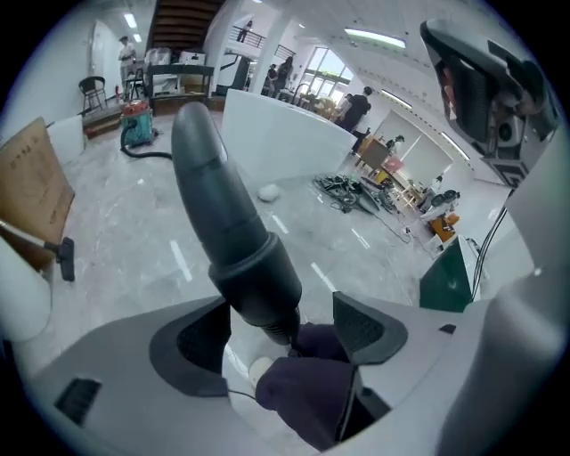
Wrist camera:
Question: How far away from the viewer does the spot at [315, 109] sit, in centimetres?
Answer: approximately 327.2 cm

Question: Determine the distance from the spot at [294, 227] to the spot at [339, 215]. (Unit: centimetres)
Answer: approximately 51.8 cm

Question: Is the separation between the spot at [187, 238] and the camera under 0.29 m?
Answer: nope

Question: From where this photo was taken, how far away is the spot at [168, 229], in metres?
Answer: approximately 0.563 m

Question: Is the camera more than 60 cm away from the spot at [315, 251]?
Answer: yep

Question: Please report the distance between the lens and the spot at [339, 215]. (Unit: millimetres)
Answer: approximately 1141 mm

